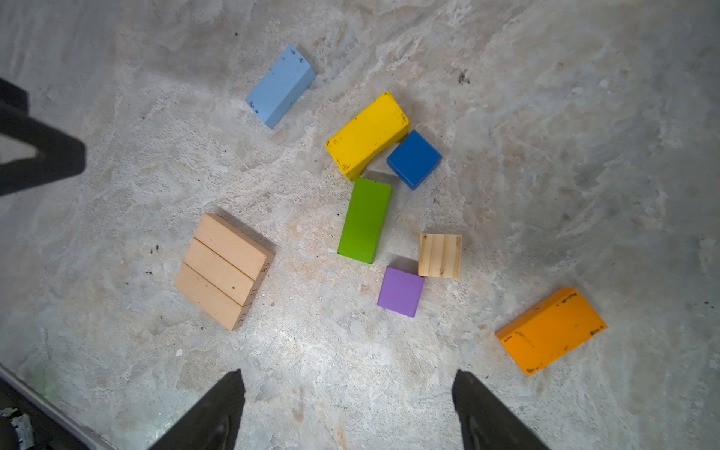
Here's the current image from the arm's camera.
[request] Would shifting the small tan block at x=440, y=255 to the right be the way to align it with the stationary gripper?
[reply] No
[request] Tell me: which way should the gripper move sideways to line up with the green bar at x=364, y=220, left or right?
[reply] Right
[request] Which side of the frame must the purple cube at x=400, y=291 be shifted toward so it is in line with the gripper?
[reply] Left
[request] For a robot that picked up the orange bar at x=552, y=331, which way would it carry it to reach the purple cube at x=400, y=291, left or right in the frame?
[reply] Left
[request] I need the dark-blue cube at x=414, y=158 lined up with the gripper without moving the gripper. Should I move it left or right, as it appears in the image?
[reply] Left
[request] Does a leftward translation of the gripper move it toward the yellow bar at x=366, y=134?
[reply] No
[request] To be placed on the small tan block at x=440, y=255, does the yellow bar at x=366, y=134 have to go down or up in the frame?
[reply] Down
